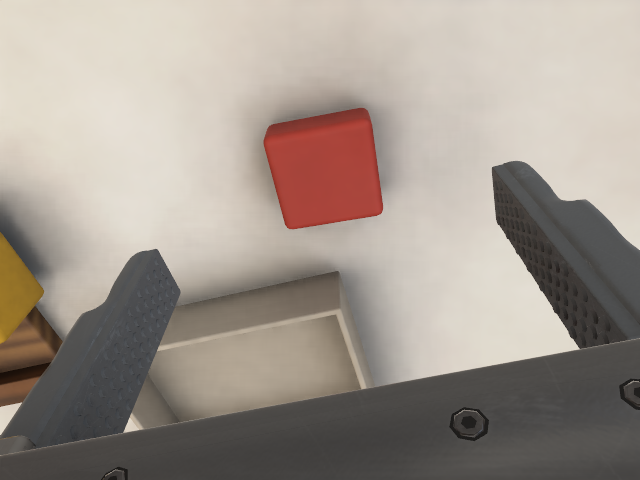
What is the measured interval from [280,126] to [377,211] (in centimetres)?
4.9

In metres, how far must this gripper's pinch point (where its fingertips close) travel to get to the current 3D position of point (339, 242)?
0.06

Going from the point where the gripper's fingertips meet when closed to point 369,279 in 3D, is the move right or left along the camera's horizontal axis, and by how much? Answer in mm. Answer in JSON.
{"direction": "right", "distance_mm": 22}

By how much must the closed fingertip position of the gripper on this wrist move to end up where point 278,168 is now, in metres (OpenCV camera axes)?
(-0.016, -0.025, 0.017)

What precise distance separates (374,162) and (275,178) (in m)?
0.04

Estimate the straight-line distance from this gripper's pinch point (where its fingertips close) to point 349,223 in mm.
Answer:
52

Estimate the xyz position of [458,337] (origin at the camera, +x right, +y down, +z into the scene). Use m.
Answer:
(0.072, 0.051, 0.240)

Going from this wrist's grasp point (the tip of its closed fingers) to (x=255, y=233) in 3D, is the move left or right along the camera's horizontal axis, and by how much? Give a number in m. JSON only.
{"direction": "left", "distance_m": 0.030}

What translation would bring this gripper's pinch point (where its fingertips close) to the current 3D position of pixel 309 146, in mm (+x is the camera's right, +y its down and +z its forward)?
(-5, -32, 12)

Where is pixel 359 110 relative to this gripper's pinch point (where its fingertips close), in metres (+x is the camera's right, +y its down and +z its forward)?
(0.014, -0.046, 0.017)

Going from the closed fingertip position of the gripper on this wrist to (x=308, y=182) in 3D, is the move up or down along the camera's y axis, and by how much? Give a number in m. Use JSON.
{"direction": "up", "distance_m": 0.020}

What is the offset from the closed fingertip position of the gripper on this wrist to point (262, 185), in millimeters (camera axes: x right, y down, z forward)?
(-25, -21, 41)

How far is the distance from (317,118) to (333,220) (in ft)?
0.13

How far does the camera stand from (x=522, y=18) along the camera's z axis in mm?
161

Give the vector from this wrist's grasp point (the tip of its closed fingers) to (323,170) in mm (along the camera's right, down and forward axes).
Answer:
(0, -24, 17)

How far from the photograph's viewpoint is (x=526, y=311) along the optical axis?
0.23m

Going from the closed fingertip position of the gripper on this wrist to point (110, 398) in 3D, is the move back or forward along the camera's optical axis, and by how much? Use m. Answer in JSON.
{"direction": "back", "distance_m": 0.039}

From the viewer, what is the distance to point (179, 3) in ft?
0.52

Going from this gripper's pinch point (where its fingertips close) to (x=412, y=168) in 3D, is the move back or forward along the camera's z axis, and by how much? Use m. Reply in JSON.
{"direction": "forward", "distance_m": 0.036}

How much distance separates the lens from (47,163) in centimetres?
19.0
